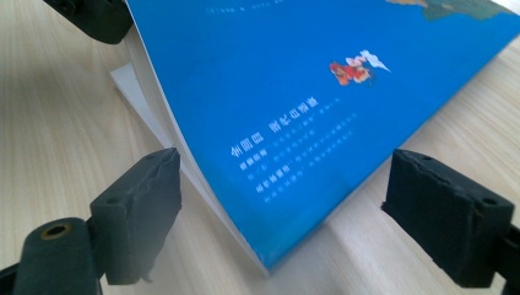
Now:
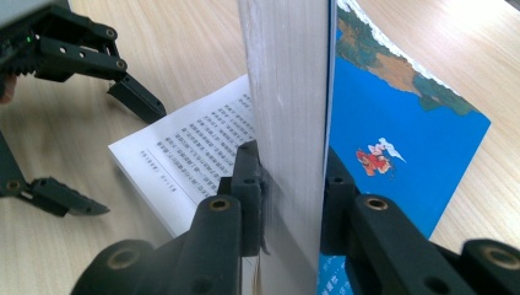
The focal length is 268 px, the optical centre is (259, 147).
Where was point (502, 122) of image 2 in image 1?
out of view
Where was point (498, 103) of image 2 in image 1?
out of view
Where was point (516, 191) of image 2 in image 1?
out of view
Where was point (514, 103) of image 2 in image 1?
out of view
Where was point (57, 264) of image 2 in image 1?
[50, 199]
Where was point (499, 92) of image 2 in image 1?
out of view
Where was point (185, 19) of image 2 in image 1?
out of view
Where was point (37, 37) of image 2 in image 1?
out of view
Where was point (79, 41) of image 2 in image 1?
out of view
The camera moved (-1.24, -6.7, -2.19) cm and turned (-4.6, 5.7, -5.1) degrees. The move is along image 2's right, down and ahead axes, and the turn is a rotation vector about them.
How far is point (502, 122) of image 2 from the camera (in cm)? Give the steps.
Same point in image 1: out of view, so can't triangulate
Depth by eye ≈ 25.7 cm
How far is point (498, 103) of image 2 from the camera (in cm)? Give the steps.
Same point in image 1: out of view, so can't triangulate
Depth by eye ≈ 26.8 cm
